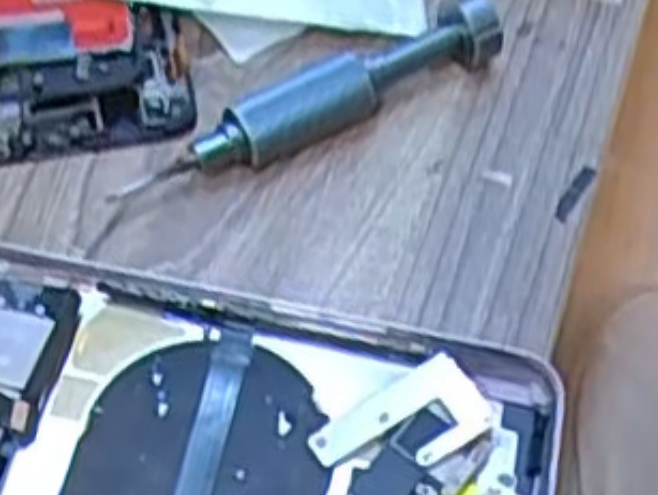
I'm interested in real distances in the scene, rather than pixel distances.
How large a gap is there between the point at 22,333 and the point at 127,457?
0.037 m

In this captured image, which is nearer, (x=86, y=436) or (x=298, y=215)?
(x=86, y=436)

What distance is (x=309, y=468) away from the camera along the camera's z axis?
28.2 centimetres

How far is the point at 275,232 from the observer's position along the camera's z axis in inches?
12.59

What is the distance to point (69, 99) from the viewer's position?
1.087 ft

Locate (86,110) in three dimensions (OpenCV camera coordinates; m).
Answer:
(-0.060, -0.034, 0.332)

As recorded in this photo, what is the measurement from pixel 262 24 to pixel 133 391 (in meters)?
0.109

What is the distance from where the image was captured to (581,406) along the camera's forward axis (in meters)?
0.514

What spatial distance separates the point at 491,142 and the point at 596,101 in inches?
1.19

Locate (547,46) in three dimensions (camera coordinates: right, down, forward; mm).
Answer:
(58, -53, 359)

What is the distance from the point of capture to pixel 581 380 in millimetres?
519

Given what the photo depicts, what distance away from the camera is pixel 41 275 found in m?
0.302

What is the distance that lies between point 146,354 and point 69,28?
0.305 feet

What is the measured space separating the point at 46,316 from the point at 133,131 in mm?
59

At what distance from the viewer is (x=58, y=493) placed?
0.906 feet

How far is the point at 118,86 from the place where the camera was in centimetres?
33.2

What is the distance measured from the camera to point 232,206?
32.3 cm

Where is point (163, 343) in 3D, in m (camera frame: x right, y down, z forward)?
(-0.037, 0.021, 0.298)

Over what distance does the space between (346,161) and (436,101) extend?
3.0 centimetres

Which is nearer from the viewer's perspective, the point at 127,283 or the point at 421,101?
the point at 127,283
